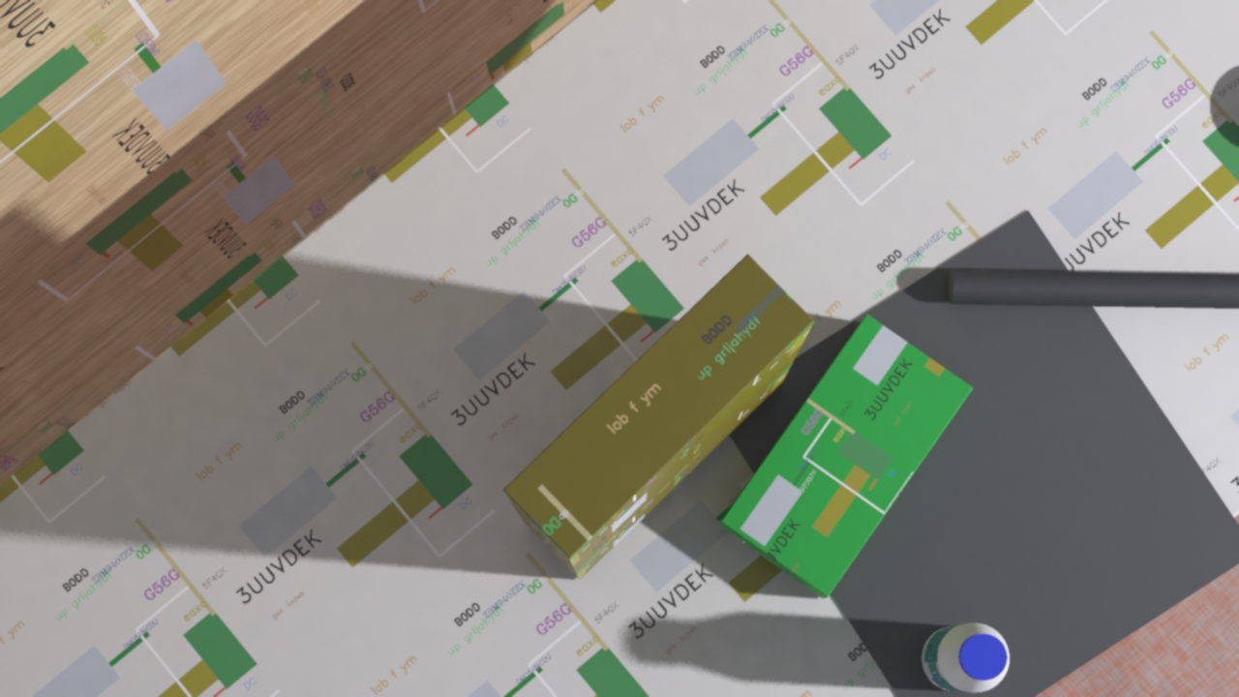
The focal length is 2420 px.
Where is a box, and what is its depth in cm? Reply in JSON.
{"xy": [845, 457], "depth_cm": 168.8}
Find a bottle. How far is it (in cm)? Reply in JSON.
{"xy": [965, 657], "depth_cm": 156.6}
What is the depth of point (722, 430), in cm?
160.7
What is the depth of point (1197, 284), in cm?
171.8
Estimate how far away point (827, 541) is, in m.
1.680
